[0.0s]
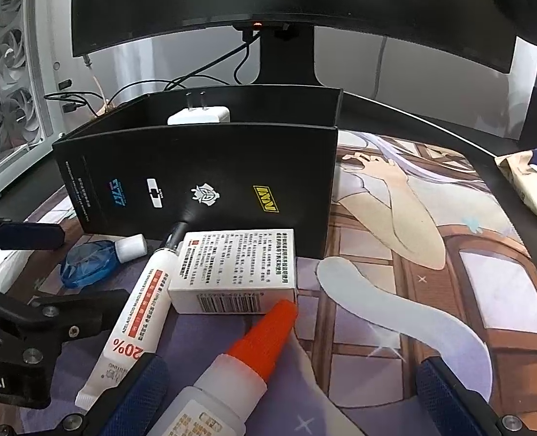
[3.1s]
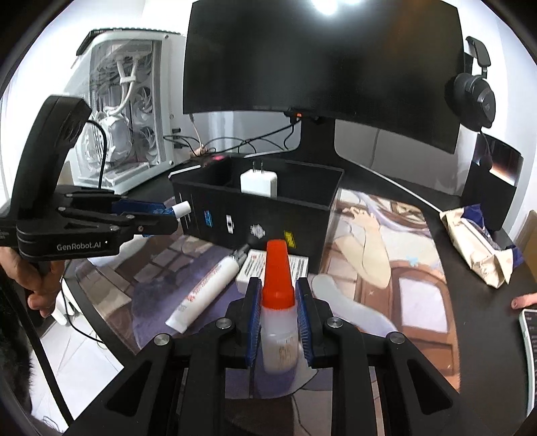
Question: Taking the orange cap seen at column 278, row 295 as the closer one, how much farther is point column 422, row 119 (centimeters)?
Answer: 14.5 centimeters

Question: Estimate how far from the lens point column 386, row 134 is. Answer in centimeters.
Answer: 44.2 centimeters

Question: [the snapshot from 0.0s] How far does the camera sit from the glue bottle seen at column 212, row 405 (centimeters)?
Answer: 7.8 centimeters

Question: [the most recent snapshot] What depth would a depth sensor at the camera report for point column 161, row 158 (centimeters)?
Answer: 45.7 centimeters

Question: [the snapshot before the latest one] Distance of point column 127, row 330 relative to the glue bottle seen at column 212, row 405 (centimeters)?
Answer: 5.0 centimeters

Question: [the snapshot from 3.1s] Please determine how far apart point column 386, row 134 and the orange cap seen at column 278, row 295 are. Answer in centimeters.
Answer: 52.5 centimeters

